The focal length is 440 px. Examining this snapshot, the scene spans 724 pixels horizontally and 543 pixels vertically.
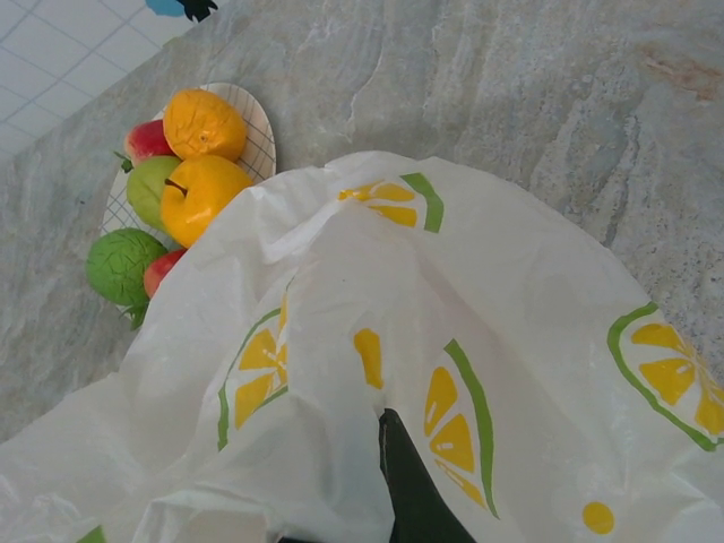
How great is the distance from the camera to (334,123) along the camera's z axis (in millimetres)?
376

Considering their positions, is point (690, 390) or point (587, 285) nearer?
point (690, 390)

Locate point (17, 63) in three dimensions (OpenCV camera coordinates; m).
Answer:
(-0.452, -0.270, 0.568)

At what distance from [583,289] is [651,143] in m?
0.114

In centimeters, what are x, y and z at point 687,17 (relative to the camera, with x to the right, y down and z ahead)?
(18.8, -14.9, 25.7)

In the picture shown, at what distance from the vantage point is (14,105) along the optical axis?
2.071 feet

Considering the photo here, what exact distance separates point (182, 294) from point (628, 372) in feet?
0.752

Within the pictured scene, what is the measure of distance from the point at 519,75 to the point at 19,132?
29.66 inches

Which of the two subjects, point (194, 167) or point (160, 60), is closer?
point (194, 167)

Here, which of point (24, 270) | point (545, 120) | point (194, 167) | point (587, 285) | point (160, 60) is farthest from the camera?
point (24, 270)

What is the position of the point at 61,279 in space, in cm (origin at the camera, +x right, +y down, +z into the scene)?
(-37.9, 1.0, 54.5)

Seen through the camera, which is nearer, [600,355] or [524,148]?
[600,355]

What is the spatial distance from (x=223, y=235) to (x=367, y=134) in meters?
0.158

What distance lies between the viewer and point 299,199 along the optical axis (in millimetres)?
253

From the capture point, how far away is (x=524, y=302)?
0.663 feet

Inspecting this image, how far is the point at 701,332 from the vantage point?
222 millimetres

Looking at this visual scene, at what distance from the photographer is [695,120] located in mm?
244

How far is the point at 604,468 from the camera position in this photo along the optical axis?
0.189 metres

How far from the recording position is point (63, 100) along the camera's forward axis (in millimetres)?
633

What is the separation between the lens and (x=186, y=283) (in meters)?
0.252

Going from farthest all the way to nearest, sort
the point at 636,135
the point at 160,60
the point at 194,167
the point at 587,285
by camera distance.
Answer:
the point at 160,60, the point at 194,167, the point at 636,135, the point at 587,285

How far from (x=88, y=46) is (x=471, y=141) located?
53.2cm

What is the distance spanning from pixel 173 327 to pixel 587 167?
0.854 ft
